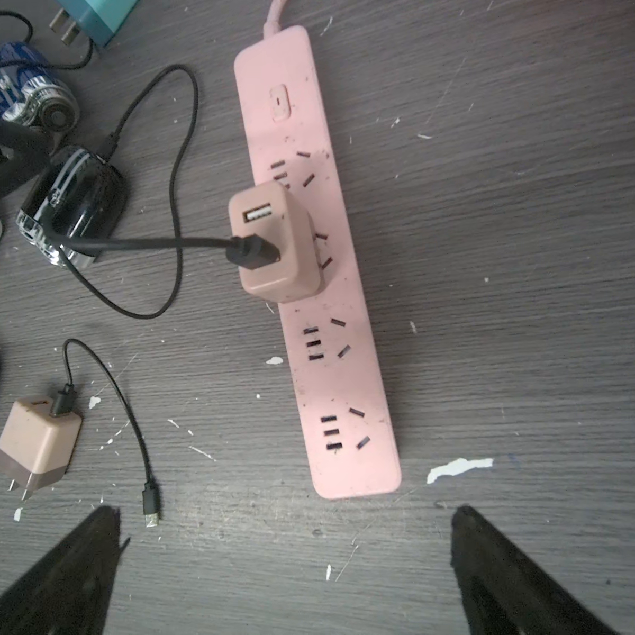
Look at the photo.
1. Exercise: find the lateral displacement from the fingertips to the loose pink adapter. Answer in centimetres.
left: 17.0
2. Give the depth of the loose pink adapter relative to the camera. Answer in centimetres. Number only.
23.2
3. In image terms, is the pink power strip left of the end effector? Return a boolean.
false
4. How far in front of the tool tip does the pink power strip sit along the gripper's axis, ignoring sideways offset, in centimetres? Number only.
9.4
